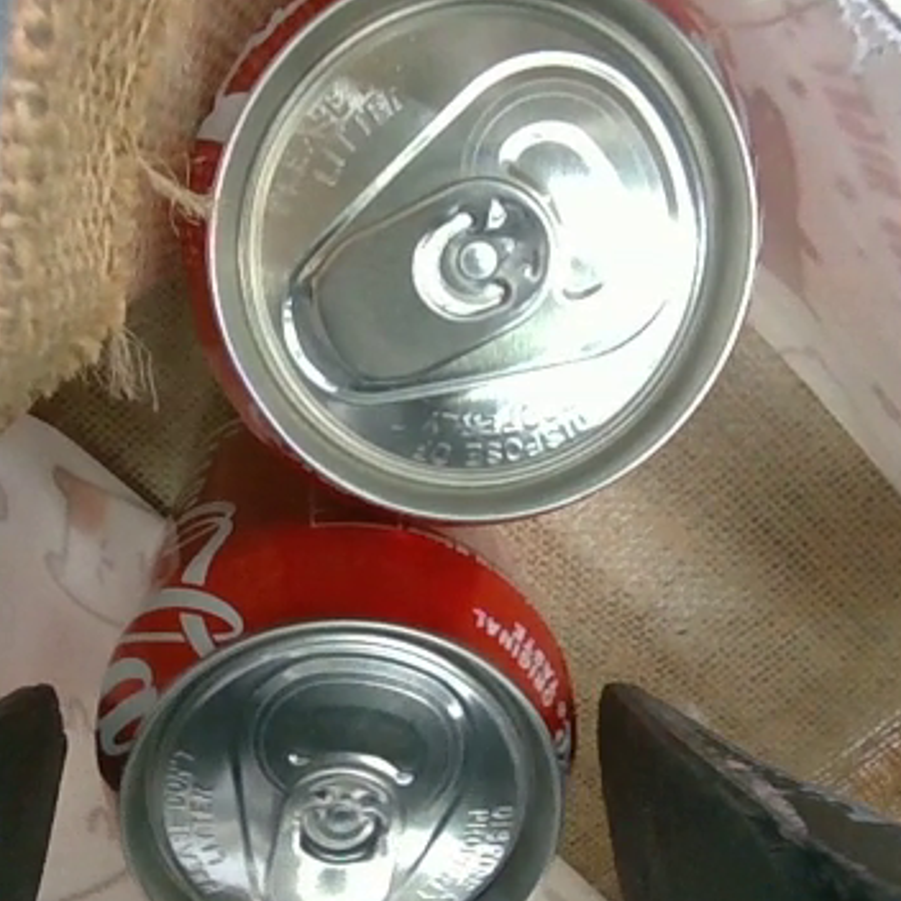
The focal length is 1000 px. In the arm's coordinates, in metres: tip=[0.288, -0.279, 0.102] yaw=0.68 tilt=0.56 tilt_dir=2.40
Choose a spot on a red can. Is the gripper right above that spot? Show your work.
Red can: pixel (339, 705)
Where the gripper would land: (324, 703)
Error right in the image ≈ 0.005 m
Error up in the image ≈ 0.016 m
Image right, in the arm's axes = (cos(yaw), sin(yaw)) = (cos(0.68), sin(0.68)) = (0.778, 0.629)
Image up, in the arm's axes = (-sin(yaw), cos(yaw)) = (-0.629, 0.778)
Move = error right * image right + error up * image up = 0.005 * (0.778, 0.629) + 0.016 * (-0.629, 0.778) = (-0.006, 0.016) m
Target = tip + move = (0.288, -0.279) + (-0.006, 0.016) = (0.282, -0.263) m
Length of the move = sqrt((-0.006)^2 + 0.016^2) = 0.017 m
Lined up (within 0.02 m)? 0.017 < 0.02, so yes
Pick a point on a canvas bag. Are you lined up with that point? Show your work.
Canvas bag: pixel (720, 582)
Where the gripper would land: (324, 703)
Error right in the image ≈ 0.081 m
Error up in the image ≈ -0.009 m (measured parallel to the ground, though from here the point appears above the landing spot)
Image right, in the arm's axes = (cos(yaw), sin(yaw)) = (cos(0.68), sin(0.68)) = (0.778, 0.629)
Image up, in the arm's axes = (-sin(yaw), cos(yaw)) = (-0.629, 0.778)
Move = error right * image right + error up * image up = 0.081 * (0.778, 0.629) + (-0.009) * (-0.629, 0.778) = (0.069, 0.044) m
Target = tip + move = (0.288, -0.279) + (0.069, 0.044) = (0.357, -0.235) m
Length of the move = sqrt(0.069^2 + 0.044^2) = 0.082 m
Lined up (within 0.02 m)? 0.082 >= 0.02, so no
